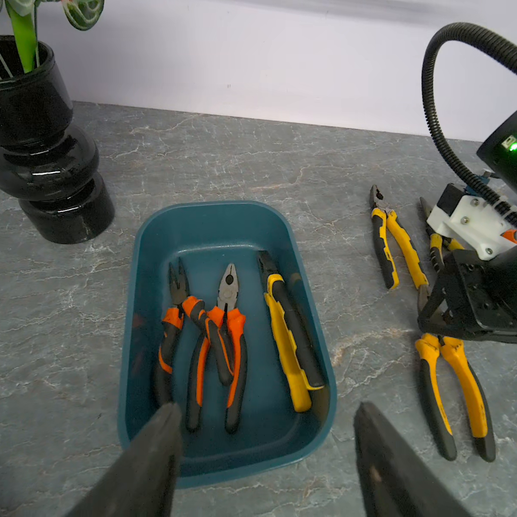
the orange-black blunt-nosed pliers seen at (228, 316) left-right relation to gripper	left
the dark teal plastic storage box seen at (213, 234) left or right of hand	left
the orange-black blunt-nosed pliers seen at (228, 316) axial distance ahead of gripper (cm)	18.4
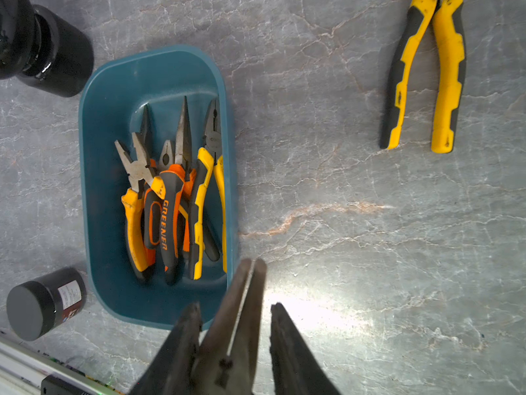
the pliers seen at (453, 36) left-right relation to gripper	right
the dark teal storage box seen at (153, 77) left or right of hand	left
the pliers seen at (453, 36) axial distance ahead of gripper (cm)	15.3
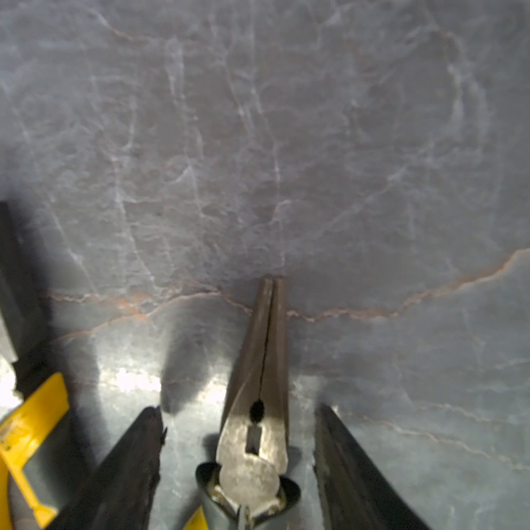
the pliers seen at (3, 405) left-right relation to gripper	left
